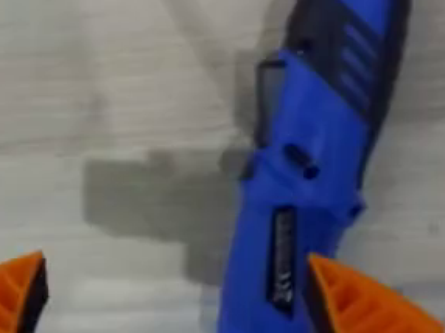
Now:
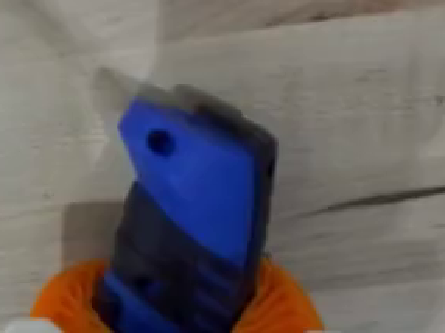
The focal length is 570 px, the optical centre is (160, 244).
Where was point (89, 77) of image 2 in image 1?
out of view
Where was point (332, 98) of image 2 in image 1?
out of view
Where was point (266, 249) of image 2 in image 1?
[439, 74]
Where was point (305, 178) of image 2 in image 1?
out of view
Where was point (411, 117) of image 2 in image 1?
out of view
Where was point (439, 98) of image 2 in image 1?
out of view
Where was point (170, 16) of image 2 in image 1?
out of view
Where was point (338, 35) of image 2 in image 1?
out of view
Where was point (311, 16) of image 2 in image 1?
out of view
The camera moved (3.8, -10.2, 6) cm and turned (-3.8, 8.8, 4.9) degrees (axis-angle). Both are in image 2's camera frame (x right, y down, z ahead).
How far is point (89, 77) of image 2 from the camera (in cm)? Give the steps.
Same point in image 1: out of view, so can't triangulate
Depth ≈ 17.1 cm
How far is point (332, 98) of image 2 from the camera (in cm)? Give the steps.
Same point in image 1: out of view, so can't triangulate
Depth ≈ 17.6 cm
